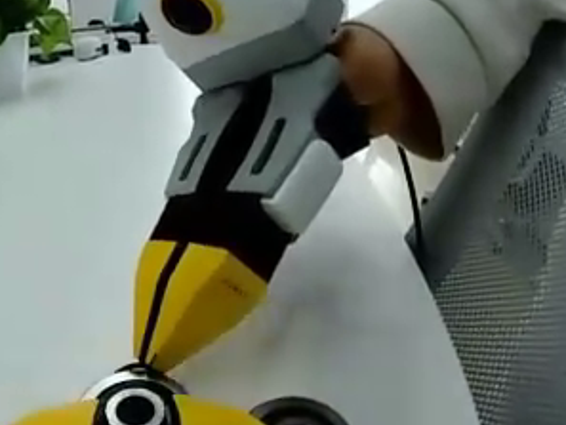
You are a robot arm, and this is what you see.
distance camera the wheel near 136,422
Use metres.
0.110
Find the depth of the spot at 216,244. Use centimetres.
13.8
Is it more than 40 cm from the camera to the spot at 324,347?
no
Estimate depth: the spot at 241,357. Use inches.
6.7
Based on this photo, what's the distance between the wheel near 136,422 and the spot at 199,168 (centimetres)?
10.5
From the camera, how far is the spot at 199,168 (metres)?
0.169
